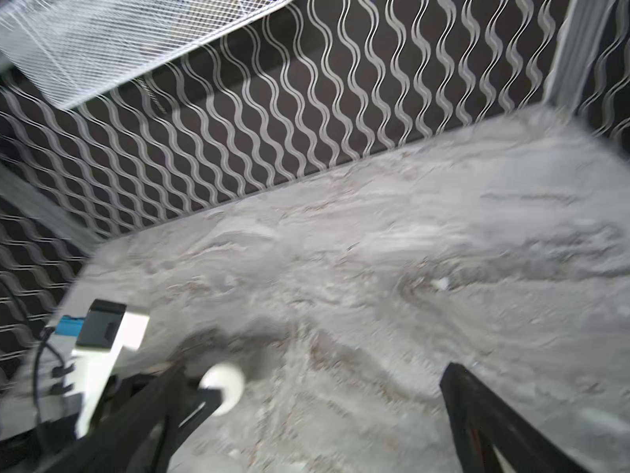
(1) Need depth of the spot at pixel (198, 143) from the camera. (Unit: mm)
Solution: 593
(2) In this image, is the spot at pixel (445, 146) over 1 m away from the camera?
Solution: No.
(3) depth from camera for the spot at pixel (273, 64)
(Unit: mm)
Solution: 487
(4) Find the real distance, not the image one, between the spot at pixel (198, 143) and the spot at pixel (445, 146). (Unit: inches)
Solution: 20.9
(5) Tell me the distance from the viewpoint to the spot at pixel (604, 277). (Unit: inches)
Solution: 12.0
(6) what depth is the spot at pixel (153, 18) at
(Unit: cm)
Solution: 32.6
